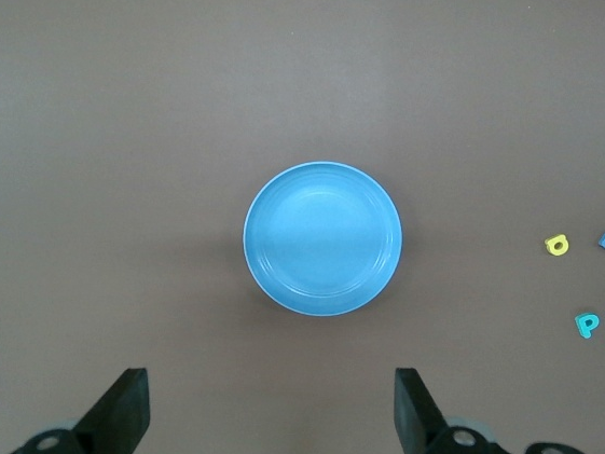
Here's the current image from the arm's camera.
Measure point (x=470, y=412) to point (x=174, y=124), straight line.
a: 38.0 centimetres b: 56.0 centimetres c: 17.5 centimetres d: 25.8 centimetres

b

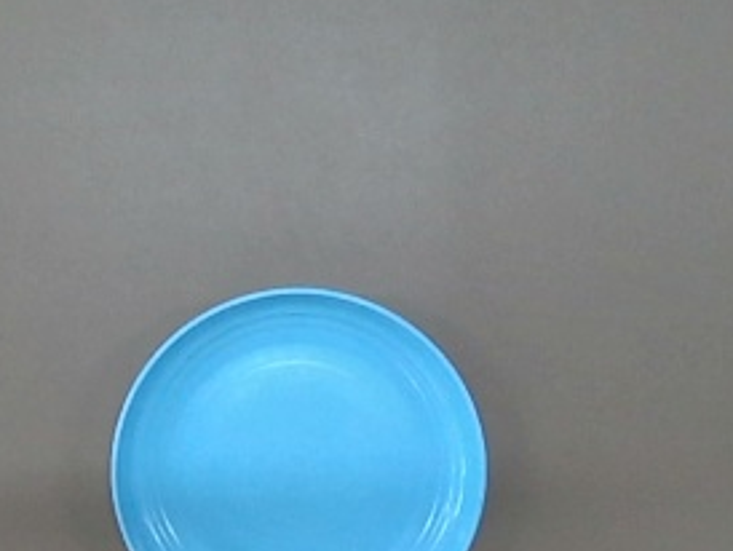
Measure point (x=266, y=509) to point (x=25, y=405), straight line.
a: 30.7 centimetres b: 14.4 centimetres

b

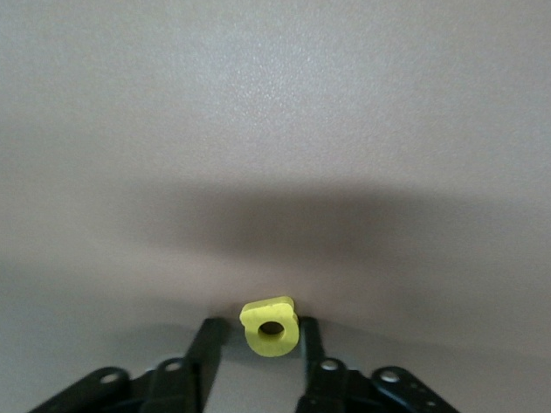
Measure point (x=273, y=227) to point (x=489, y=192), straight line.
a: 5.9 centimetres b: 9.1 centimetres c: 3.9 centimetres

b

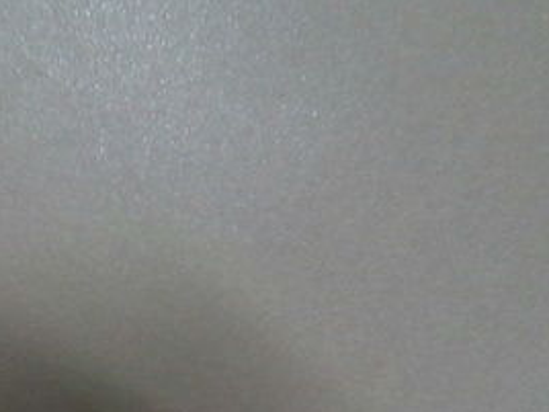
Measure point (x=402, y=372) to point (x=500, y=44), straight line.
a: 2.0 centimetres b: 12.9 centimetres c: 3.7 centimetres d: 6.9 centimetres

d

